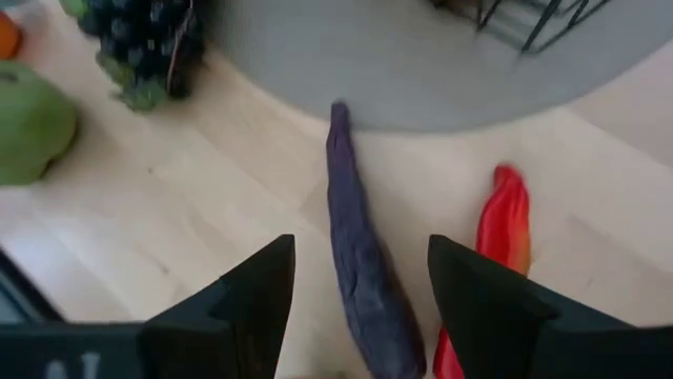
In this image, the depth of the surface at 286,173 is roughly 23.4 cm.
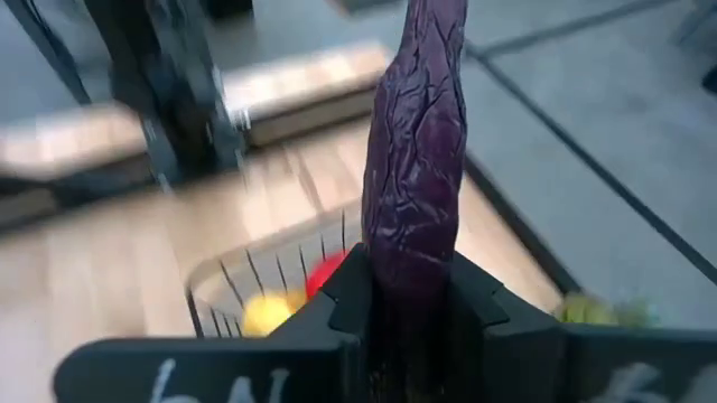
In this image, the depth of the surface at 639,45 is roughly 223.7 cm.
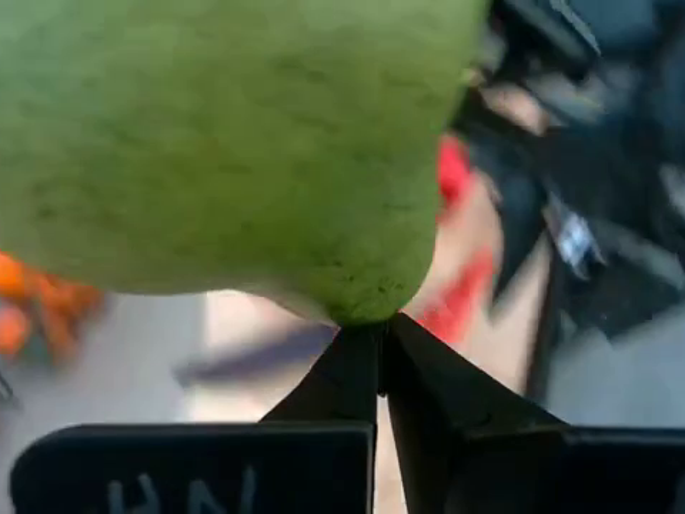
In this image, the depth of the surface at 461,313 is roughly 40.4 cm.
